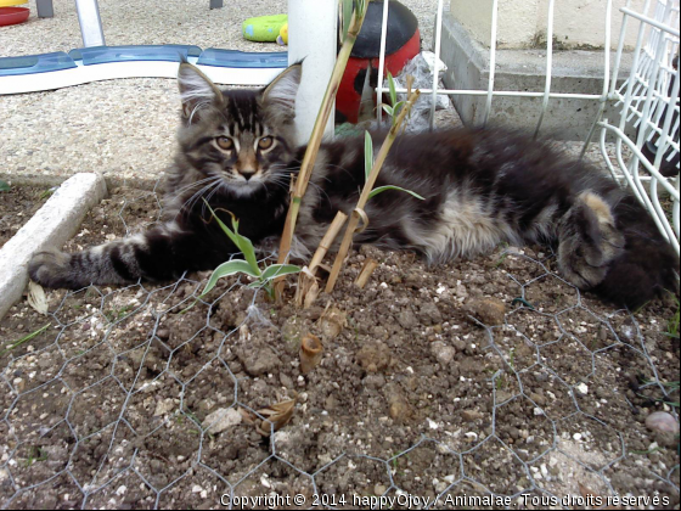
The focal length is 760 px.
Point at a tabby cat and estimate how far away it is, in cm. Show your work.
Location: (428, 166)
Opposite edges: (39, 253), (647, 214)
Span in pixels = √((647 - 39)² + (253 - 214)²) = 609 px
True span ≈ 66.0 cm
Distance from the camera = focal length × true span / span in pixels = 760 × 66.0 / 609 = 82.4 cm
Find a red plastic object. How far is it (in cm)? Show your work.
Location: (359, 66)
Opposite edges: (336, 105), (420, 34)
Span in pixels = √((420 - 336)² + (105 - 34)²) = 110 px
True span ≈ 14.6 cm
Distance from the camera = focal length × true span / span in pixels = 760 × 14.6 / 110 = 100.9 cm
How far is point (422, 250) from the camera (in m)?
0.838
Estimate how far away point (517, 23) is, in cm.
104.4
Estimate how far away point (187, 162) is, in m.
0.832
